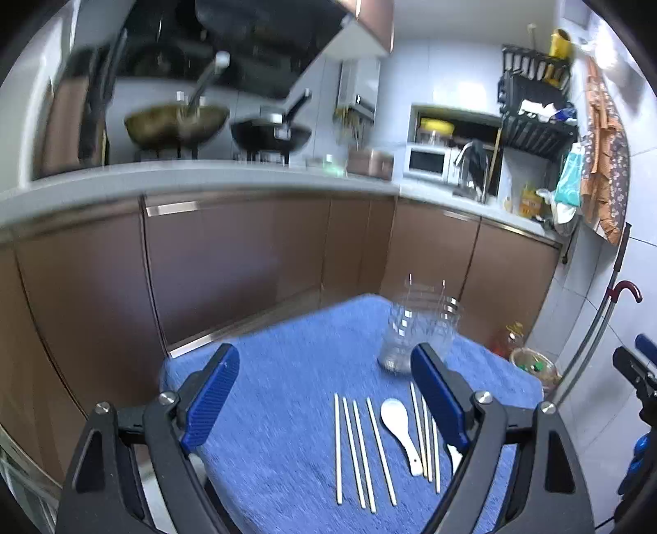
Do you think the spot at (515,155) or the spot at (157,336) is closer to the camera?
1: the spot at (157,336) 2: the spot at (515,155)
1

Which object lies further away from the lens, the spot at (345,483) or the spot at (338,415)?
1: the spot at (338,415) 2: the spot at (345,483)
1

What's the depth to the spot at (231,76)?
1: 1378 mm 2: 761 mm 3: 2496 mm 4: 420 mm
2

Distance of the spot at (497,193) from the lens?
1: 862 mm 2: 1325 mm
2

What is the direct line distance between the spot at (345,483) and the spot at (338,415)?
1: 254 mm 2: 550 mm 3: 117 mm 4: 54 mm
3

